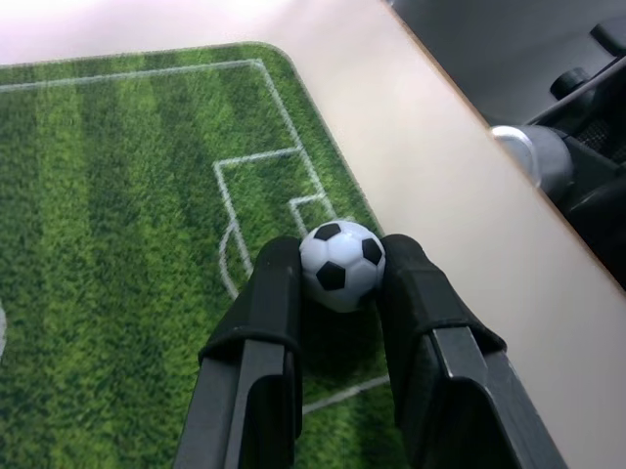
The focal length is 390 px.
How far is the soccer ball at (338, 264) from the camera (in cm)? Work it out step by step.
Physical size ≈ 2.0 cm
Endpoints: (311, 296), (368, 230)
Size in the image = √((368 - 311)² + (296 - 230)²) = 87 px
Depth = focal length · physical size / size in the image = 390 · 2.0 / 87 = 9.0 cm
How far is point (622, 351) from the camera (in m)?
0.108
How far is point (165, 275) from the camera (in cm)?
10.6
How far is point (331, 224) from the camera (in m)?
0.090
